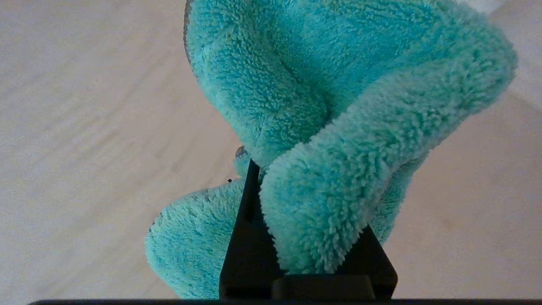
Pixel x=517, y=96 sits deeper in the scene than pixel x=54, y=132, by 9.1 centimeters.
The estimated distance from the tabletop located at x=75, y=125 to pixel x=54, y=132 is 1.8 centimeters.
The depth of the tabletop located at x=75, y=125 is 25.1 centimeters.
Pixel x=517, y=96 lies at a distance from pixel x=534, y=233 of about 16.1 centimeters.
